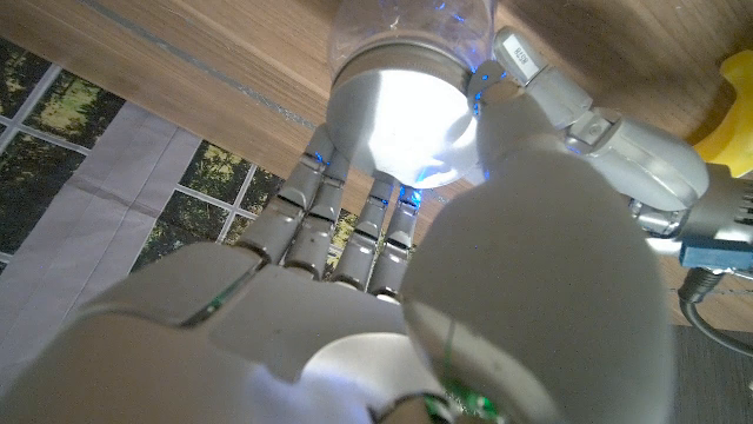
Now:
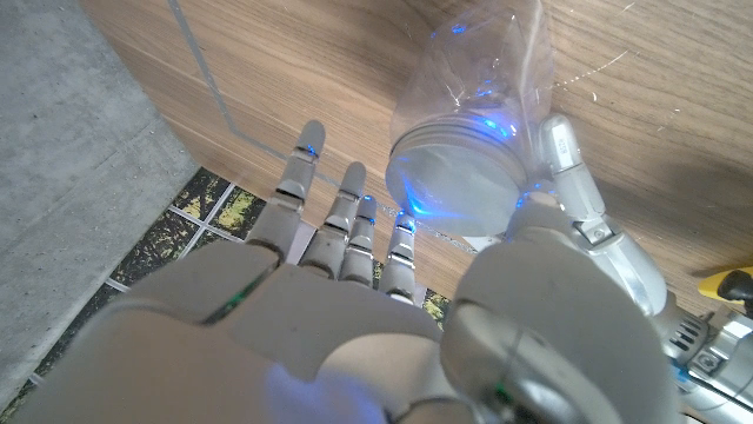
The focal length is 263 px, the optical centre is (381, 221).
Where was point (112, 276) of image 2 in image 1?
out of view
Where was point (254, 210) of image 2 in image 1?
[103, 108]
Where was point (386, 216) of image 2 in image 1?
[284, 121]
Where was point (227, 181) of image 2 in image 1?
[45, 60]
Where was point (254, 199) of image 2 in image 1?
[101, 93]
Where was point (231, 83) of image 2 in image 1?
out of view
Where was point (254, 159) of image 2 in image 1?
[70, 18]
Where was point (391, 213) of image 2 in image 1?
[289, 117]
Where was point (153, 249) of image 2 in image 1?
out of view
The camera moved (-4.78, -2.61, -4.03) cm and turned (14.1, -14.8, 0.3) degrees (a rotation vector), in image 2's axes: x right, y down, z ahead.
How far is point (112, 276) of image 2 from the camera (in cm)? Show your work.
Same point in image 1: out of view, so can't triangulate
Estimated depth ≈ 58.9 cm
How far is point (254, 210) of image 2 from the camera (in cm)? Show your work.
Same point in image 1: (103, 108)
Lens distortion: small, but non-square pixels can throw off triangulation
Estimated depth ≈ 69.7 cm
